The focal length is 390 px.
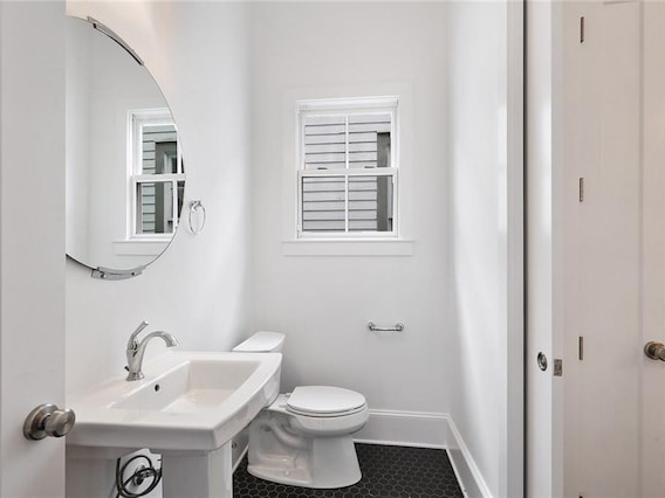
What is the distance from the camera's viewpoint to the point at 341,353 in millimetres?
2443

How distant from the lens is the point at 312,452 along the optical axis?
197cm

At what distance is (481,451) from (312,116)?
2.13 meters

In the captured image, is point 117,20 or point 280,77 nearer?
point 117,20

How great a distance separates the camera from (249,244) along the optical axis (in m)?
2.47

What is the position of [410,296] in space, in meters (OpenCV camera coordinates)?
(0.48, 0.29, 2.39)

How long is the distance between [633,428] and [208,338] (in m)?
1.63

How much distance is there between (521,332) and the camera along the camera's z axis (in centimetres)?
121

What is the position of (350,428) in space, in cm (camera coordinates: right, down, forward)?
(9, 87, 188)

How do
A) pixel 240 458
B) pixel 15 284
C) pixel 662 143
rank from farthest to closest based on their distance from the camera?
pixel 240 458 > pixel 662 143 > pixel 15 284

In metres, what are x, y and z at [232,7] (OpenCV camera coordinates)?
(-0.56, -1.35, 2.17)

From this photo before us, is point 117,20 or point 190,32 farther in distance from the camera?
point 190,32

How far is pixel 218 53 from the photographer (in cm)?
199

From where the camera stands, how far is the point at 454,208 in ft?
7.18

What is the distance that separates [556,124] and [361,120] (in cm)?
169

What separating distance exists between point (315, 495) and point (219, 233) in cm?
136

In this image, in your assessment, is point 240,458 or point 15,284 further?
point 240,458

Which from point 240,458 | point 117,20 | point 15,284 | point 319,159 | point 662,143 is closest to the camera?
point 15,284

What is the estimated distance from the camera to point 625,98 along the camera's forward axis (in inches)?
41.1

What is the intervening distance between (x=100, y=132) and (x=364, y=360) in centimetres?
186

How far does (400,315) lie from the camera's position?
7.87 ft

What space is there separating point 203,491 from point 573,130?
1.42m

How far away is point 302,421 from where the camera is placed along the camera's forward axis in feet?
6.13
